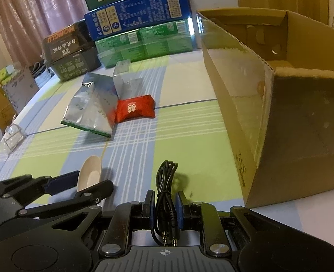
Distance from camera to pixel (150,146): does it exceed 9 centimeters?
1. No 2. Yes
2.
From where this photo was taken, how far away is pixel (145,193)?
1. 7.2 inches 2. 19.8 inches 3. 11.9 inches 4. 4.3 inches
1.
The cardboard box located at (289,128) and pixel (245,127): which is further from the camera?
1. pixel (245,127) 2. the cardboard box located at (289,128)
1.
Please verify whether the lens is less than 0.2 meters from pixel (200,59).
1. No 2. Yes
1.
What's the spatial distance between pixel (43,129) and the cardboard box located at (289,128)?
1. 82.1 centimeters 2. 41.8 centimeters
2.
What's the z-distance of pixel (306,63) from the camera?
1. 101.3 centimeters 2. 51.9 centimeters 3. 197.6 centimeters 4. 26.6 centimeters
4.
